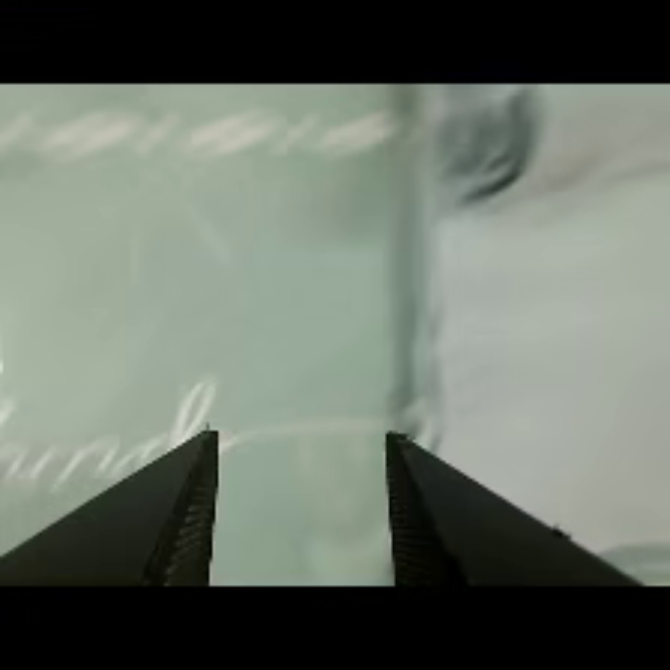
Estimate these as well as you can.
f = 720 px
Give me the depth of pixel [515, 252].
Depth: 23.0 centimetres.
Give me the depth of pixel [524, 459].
Depth: 29.4 centimetres.
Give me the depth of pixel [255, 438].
Depth: 25.8 centimetres.
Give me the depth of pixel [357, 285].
Depth: 22.5 centimetres.
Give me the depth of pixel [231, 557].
Depth: 29.9 centimetres.
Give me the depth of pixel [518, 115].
Depth: 20.2 centimetres.
